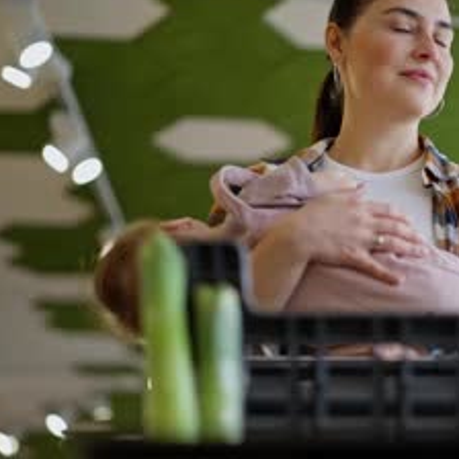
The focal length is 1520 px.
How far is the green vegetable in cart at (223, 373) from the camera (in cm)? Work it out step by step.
Edge pixels: (218, 283), (223, 443)
Physical size ~ 11.7 cm
Size in pixels = sqrt((223 - 218)**2 + (443 - 283)**2) = 160 px
Depth = focal length * physical size / size in pixels = 1520 * 11.7 / 160 = 111.2 cm
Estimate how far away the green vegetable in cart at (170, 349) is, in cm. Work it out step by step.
Edge pixels: (164, 232), (168, 442)
Physical size ~ 14.8 cm
Size in pixels = sqrt((168 - 164)**2 + (442 - 232)**2) = 210 px
Depth = focal length * physical size / size in pixels = 1520 * 14.8 / 210 = 107.1 cm
